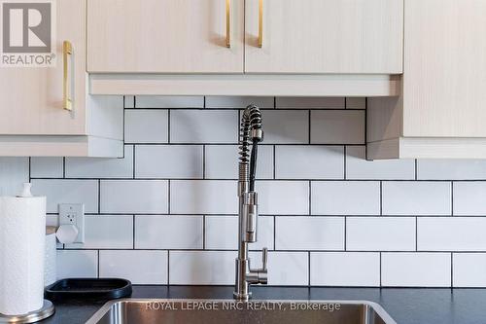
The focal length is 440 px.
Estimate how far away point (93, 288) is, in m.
1.181
